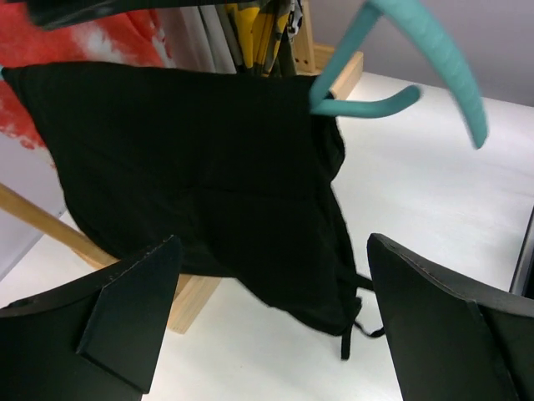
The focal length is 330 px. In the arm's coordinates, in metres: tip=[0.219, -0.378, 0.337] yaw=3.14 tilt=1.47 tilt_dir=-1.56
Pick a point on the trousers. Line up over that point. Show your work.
Trousers: at (201, 167)
Where the gripper would land: (292, 285)
Gap right in the picture ≈ -0.040 m
Gap up in the picture ≈ 0.049 m
Picture right, in the arm's axes = (cos(yaw), sin(yaw)) = (cos(3.14), sin(3.14)) = (-1.000, 0.002)
Picture up, in the arm's axes = (-sin(yaw), cos(yaw)) = (-0.002, -1.000)
Move = gap right * picture right + gap up * picture up = -0.040 * (-1.000, 0.002) + 0.049 * (-0.002, -1.000) = (0.040, -0.049) m
Target = tip + move = (0.219, -0.378) + (0.040, -0.049) = (0.259, -0.427) m
Distance to move = sqrt(0.040^2 + (-0.049)^2) = 0.063 m
Lined up already (within 0.02 m)? 0.063 >= 0.02, so no
